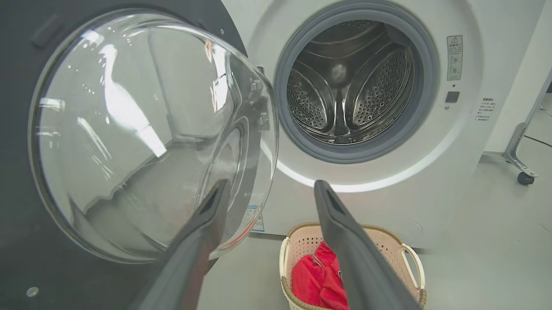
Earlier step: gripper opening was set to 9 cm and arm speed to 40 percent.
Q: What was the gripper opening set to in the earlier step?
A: 9 cm
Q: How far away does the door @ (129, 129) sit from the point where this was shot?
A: 17.1 centimetres
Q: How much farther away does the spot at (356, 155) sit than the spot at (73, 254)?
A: 31.9 centimetres
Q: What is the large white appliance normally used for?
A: Washing clothes
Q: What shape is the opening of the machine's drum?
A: Round
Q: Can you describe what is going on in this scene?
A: A front-loading washing machine stands with its clear, bowl-shaped door swung open, showing an empty metal drum. Below it on the floor is a light-coloured basket with red fabric inside. Two dark gripper fingers reach in from the bottom of the view.
